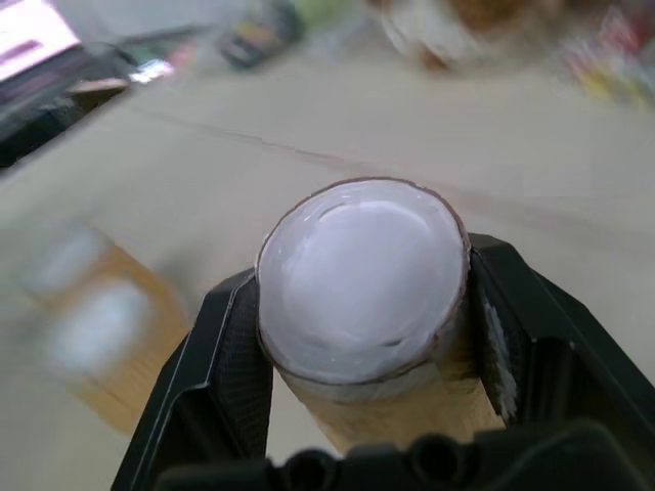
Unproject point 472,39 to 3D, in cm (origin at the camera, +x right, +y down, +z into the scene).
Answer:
(11.8, -16.2, 31.4)

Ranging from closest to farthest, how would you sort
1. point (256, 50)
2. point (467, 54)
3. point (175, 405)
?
1. point (175, 405)
2. point (467, 54)
3. point (256, 50)

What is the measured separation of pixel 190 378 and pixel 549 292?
58 mm

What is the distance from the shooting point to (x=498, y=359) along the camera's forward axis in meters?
0.067

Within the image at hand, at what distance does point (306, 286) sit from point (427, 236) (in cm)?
2.7

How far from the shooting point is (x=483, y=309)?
0.072 metres

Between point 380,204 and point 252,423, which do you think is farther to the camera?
point 380,204

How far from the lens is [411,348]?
0.068 meters

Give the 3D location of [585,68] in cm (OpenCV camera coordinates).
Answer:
(19.8, -13.4, 30.1)

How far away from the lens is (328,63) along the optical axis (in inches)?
18.88

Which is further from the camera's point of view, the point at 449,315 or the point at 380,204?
the point at 380,204

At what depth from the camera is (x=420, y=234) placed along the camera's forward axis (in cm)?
8.4

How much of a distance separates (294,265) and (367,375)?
32mm

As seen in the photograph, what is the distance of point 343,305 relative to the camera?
79 millimetres

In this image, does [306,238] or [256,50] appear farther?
[256,50]

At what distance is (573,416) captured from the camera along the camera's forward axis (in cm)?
6.1

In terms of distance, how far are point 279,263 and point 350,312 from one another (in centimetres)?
2.3

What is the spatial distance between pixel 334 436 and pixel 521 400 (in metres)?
0.046

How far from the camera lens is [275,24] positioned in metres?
0.549

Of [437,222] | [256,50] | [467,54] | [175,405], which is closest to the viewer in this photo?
[175,405]

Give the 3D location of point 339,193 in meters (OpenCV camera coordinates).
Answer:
(0.004, -0.013, 0.100)

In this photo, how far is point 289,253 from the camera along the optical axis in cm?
9.3

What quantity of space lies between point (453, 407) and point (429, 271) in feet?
0.092
